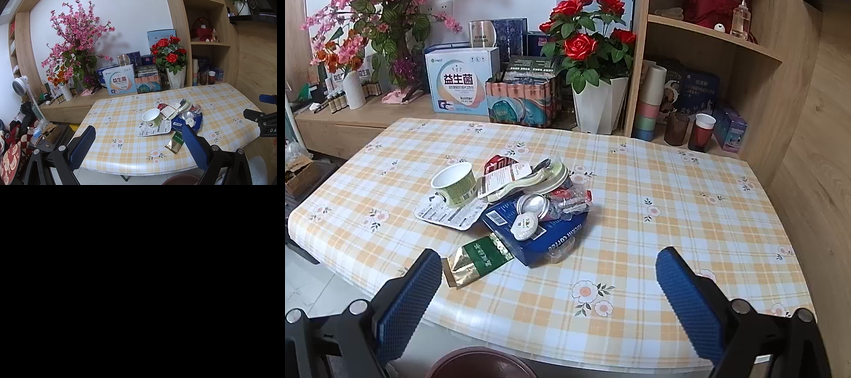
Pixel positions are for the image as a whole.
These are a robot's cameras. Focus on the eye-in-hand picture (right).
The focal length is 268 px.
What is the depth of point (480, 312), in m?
0.342
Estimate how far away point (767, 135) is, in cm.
60.6
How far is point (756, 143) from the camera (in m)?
0.652
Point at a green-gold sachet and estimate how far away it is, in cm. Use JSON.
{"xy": [476, 259], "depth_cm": 39.5}
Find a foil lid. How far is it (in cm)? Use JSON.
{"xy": [532, 205], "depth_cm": 43.7}
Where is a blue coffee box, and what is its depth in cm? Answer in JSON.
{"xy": [545, 231], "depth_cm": 41.6}
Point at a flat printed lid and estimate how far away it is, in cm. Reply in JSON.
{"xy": [450, 213], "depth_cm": 46.8}
